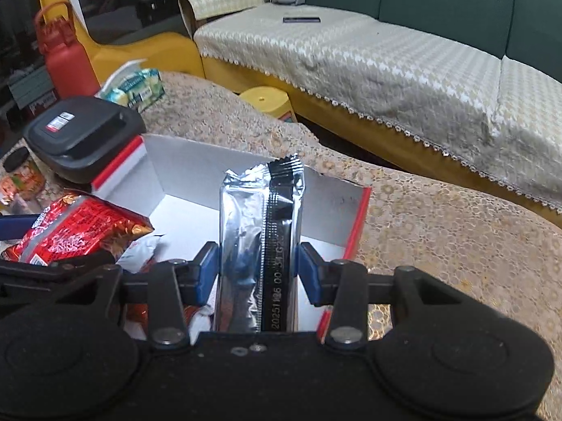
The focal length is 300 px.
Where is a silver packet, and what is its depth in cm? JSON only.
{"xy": [259, 201], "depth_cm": 13.8}
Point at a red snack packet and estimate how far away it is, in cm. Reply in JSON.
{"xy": [78, 224], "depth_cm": 18.2}
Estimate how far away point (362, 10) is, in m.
1.247
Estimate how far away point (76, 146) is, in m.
0.385
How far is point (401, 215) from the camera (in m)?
0.356
